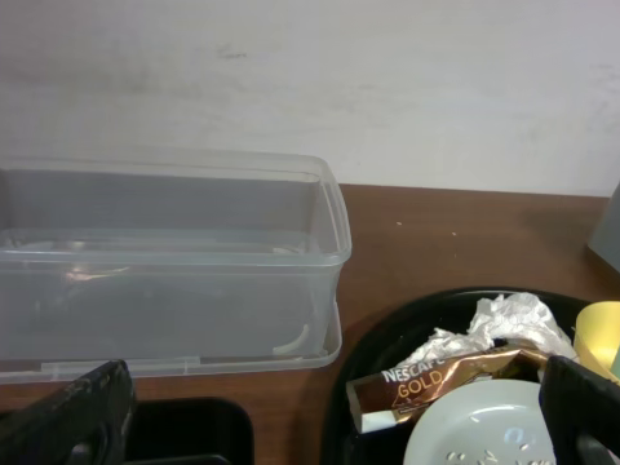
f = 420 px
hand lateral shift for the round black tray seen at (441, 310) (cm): right 9.3
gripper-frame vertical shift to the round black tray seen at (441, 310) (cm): down 16.4
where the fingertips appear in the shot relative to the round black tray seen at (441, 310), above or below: below
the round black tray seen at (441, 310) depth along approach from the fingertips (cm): 24.8
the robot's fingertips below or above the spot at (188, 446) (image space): above
